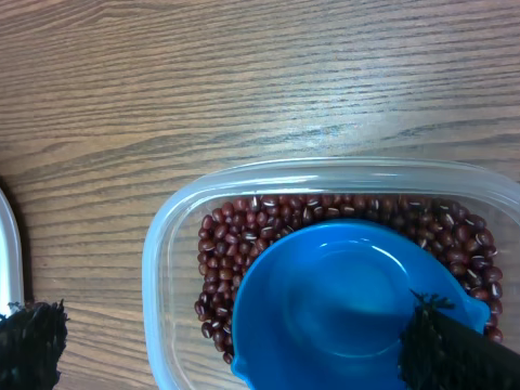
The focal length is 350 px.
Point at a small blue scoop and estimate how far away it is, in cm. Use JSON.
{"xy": [326, 302], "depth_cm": 15.0}
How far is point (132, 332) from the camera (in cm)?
24.4
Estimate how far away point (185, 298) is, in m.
0.23
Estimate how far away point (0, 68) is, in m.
0.26
